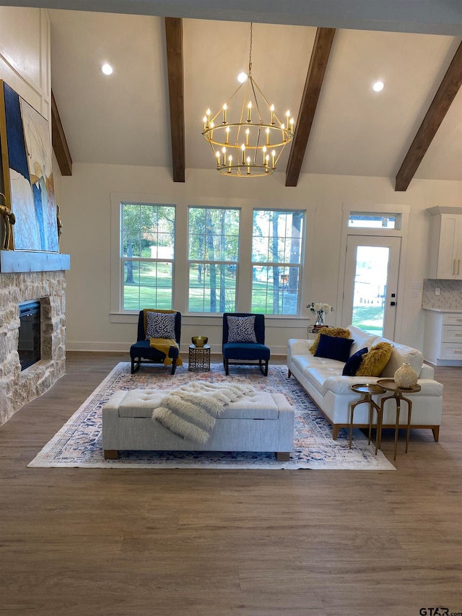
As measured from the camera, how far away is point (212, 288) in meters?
7.28

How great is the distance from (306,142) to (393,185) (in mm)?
1880

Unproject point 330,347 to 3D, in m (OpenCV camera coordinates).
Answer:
(1.21, 0.49, 5.27)

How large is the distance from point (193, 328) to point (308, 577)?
531cm

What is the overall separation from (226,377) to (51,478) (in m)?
2.99

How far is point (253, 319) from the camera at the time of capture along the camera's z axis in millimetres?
6402

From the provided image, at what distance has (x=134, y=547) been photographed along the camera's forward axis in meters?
2.32

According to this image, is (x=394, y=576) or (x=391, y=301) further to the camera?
(x=391, y=301)

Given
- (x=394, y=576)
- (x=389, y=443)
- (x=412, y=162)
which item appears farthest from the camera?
(x=412, y=162)

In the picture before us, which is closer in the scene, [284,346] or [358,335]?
[358,335]

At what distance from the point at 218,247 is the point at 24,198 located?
3465 millimetres

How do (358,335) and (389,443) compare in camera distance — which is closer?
(389,443)

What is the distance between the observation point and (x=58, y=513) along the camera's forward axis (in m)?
2.61

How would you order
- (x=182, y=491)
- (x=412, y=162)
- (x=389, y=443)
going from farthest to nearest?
(x=412, y=162), (x=389, y=443), (x=182, y=491)

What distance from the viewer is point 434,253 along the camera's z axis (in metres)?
7.13

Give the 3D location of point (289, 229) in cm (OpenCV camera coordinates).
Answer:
(99, -133, 730)

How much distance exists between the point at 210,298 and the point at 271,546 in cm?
518

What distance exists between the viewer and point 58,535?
2406 millimetres

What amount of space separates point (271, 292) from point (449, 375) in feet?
9.84

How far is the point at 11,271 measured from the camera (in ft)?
12.8

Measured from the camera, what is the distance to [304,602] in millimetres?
1992

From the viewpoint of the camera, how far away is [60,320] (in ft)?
18.3

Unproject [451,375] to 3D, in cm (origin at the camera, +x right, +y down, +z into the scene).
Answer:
(322, 99, 630)
